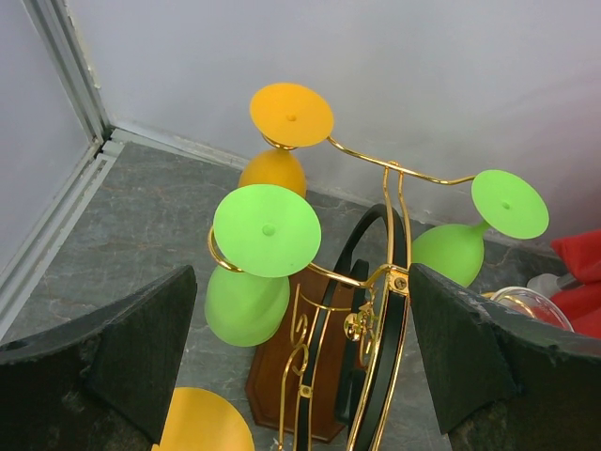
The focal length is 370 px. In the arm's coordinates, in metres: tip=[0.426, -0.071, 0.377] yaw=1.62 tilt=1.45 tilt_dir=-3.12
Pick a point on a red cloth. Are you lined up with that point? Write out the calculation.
Red cloth: at (578, 251)
Going straight down, the gripper lands at: (248, 395)
Offset right in the image ≈ 0.373 m
Offset up in the image ≈ 0.140 m
Image right, in the arm's axes = (cos(yaw), sin(yaw)) = (cos(1.62), sin(1.62)) = (-0.049, 0.999)
Image up, in the arm's axes = (-sin(yaw), cos(yaw)) = (-0.999, -0.049)
Move = offset right × image right + offset up × image up = 0.373 × (-0.049, 0.999) + 0.140 × (-0.999, -0.049) = (-0.158, 0.366) m
Target = tip + move = (0.426, -0.071) + (-0.158, 0.366) = (0.268, 0.295) m
Distance to move = √((-0.158)² + 0.366²) = 0.399 m
Lined up (within 0.02 m)? 0.399 ≥ 0.02, so no
